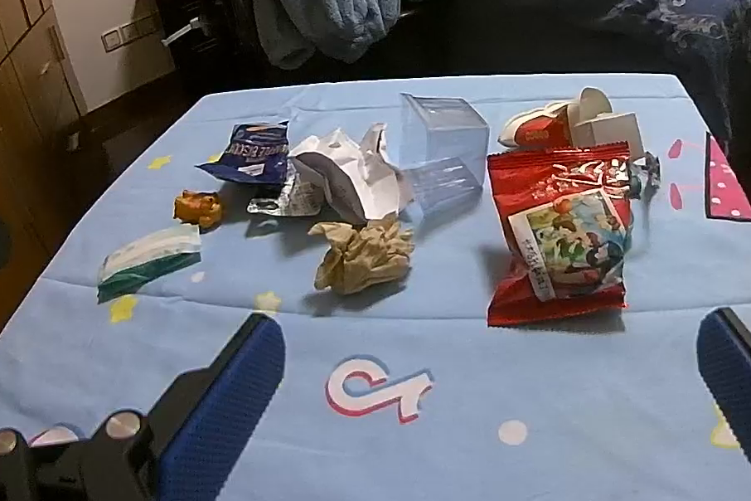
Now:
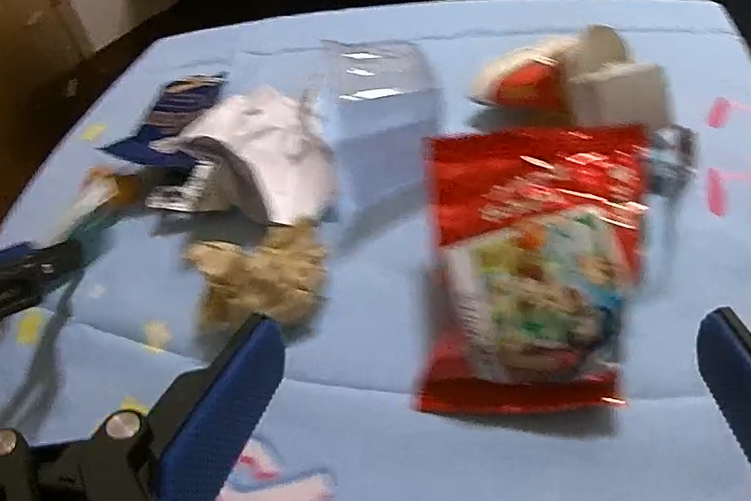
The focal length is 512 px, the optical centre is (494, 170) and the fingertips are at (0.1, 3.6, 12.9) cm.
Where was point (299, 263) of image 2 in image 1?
[395, 239]
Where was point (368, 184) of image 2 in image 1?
[433, 195]
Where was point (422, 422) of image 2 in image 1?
[493, 333]
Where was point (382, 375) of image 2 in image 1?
[459, 308]
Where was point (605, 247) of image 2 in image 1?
[610, 209]
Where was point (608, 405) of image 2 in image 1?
[619, 310]
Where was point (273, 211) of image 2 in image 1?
[363, 212]
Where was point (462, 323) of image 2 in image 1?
[523, 256]
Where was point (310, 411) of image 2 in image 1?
[410, 335]
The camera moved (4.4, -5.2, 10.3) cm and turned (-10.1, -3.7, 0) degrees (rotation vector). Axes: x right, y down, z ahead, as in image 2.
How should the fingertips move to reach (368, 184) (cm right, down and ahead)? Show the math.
In image 1: (433, 195)
Lens distortion: small
With the camera's turn undone = (433, 195) rotated by (10.1, 3.7, 0) degrees = (466, 104)
Shift in x = 466 - 368 = 98 px
Pixels from centre = 466 - 494 = -28 px
Depth = (focal length * move right - pixels from centre * move ahead) / shift = (512 * 4.4 - (-28) * 10.3) / 98 = (2252.8 - (-288.4)) / 98 = 2541.2 / 98 = 25.9 cm
Right of the camera = (x - centre x) * depth / focal length = (368 - 494) * 25.9 / 512 = -6.4 cm
Down from the camera = (y - centre y) * depth / focal length = (184 - 170) * 25.9 / 512 = 0.7 cm
From the fingertips = (right, down, depth) - fingertips = (-6.4, 0.7, 25.9) - (0.1, 3.6, 12.9) = (-6.5, -2.9, 13.0) cm
Between the fingers? no
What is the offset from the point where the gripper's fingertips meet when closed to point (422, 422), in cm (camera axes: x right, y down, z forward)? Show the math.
In image 1: (493, 333)
Lens distortion: too large to triangulate
Depth by eye ~ 17.0 cm
Right of the camera ~ -2.6 cm
Down from the camera ~ 9.2 cm
From the fingertips = (right, down, depth) - fingertips = (-2.6, 9.2, 17.0) - (0.1, 3.6, 12.9) = (-2.7, 5.6, 4.1) cm
Between the fingers? no
